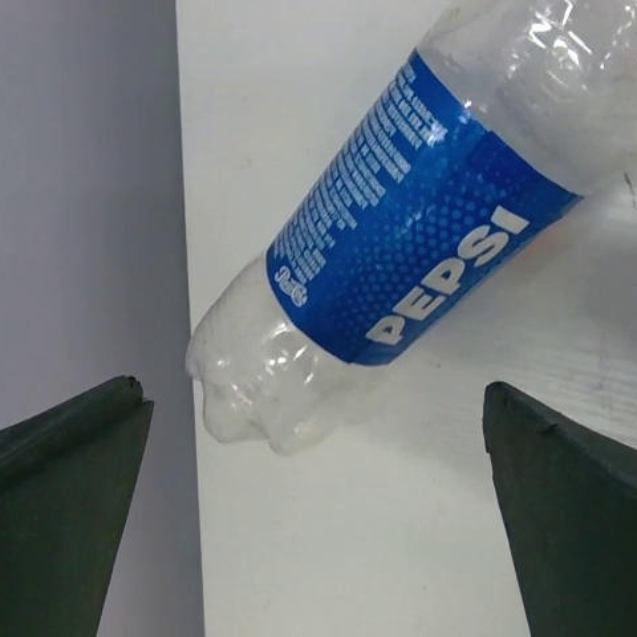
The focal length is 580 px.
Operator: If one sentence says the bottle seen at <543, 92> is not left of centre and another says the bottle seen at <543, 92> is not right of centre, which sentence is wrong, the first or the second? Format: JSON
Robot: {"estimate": "the second"}
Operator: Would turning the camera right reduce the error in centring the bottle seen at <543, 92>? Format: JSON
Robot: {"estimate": "yes"}
